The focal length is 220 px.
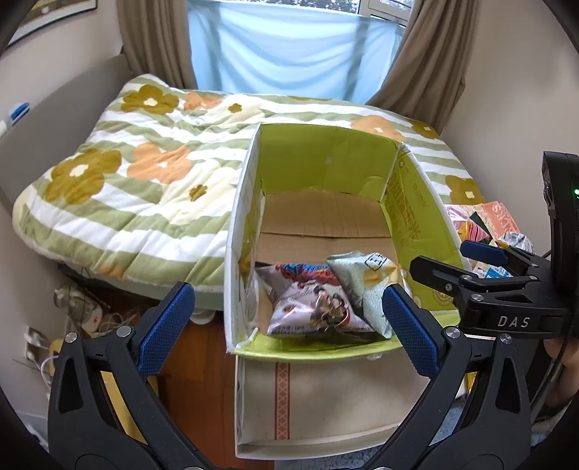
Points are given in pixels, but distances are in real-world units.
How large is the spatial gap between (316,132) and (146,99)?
2.826ft

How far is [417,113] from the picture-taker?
1.04 metres

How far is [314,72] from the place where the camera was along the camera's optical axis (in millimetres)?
962

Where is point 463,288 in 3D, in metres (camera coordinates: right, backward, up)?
(0.120, -0.114, -0.045)

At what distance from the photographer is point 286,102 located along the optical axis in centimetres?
88.5

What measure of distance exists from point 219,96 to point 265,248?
35.98 inches

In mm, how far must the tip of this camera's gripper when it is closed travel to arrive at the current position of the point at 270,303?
108

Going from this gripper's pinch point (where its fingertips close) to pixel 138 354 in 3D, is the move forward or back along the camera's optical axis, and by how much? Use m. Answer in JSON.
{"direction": "back", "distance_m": 0.076}

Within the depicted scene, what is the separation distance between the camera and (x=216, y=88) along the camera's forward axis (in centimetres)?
96.9

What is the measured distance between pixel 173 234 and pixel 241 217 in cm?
34.7

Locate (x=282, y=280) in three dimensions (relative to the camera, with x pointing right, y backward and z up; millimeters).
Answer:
(-6, -205, -53)

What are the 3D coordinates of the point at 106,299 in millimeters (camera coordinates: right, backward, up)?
(-788, -675, -331)

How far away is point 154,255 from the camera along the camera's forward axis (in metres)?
0.41

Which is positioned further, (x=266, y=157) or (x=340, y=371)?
(x=266, y=157)

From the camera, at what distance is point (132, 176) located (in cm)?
51.3

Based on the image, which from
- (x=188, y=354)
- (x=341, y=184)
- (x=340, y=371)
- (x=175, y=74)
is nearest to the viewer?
(x=340, y=371)

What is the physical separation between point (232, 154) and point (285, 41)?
72.5 cm

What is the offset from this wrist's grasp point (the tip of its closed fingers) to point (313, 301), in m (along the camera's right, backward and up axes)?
(0.020, -0.037, -0.027)

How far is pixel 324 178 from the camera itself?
12.91 inches

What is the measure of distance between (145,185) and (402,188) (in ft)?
1.99

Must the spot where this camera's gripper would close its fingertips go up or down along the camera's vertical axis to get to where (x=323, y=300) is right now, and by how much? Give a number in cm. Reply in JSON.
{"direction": "down", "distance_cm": 2.6}

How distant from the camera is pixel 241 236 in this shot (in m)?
0.18

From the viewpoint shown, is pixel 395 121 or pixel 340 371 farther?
pixel 395 121

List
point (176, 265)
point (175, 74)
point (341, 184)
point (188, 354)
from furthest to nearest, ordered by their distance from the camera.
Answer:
point (175, 74), point (188, 354), point (176, 265), point (341, 184)

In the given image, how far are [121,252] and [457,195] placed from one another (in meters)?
1.04

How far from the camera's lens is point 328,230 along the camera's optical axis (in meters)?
0.30

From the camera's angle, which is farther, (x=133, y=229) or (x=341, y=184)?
(x=133, y=229)
